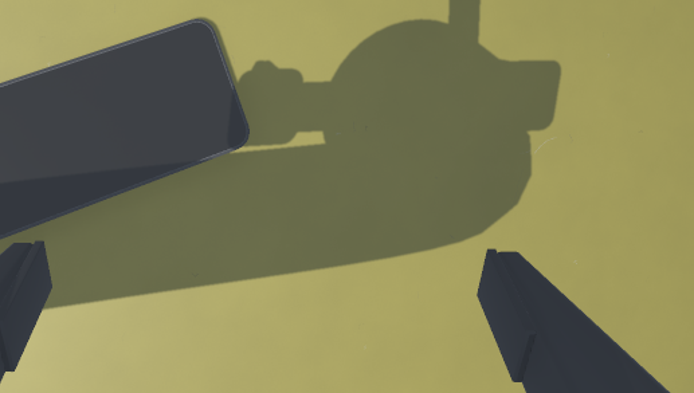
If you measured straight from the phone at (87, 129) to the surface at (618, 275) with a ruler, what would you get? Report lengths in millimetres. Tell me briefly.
Around 328 mm.

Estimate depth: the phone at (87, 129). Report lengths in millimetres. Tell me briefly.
Depth: 300 mm.

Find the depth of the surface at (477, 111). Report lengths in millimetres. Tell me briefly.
Somewhere near 384 mm.

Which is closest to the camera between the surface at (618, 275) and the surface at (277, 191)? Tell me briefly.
The surface at (277, 191), it seems.

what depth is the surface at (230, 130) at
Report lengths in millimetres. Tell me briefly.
326 mm.

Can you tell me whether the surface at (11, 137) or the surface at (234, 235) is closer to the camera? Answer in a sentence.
The nearer one is the surface at (11, 137).

